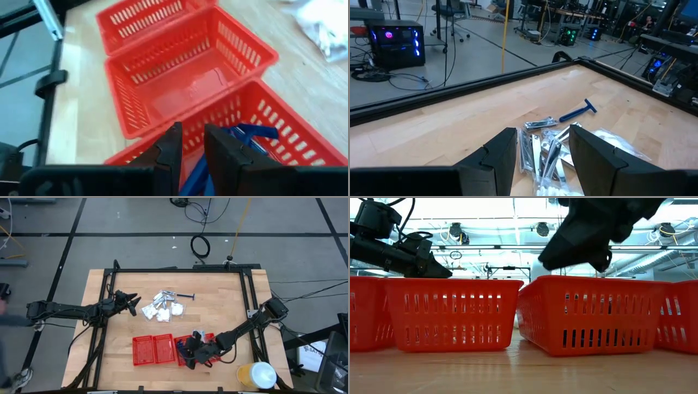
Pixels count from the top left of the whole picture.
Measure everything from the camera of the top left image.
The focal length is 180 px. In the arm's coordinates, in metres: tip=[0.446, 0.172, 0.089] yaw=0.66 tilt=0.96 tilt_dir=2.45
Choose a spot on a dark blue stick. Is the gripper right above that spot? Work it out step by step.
Dark blue stick: pixel (247, 131)
Where the gripper would land: (211, 160)
Offset right in the picture: about 0.040 m
Offset up in the picture: about 0.024 m
Picture right, in the arm's axes = (cos(yaw), sin(yaw)) = (cos(0.66), sin(0.66)) = (0.790, 0.613)
Picture up, in the arm's axes = (-sin(yaw), cos(yaw)) = (-0.613, 0.790)
Move = offset right * picture right + offset up * picture up = 0.040 * (0.790, 0.613) + 0.024 * (-0.613, 0.790) = (0.017, 0.043) m
New position = tip + move = (0.446, 0.172) + (0.017, 0.043) = (0.463, 0.215) m
Distance to move = sqrt(0.017^2 + 0.043^2) = 0.046 m
Lined up (within 0.02 m)? 0.046 >= 0.02, so no
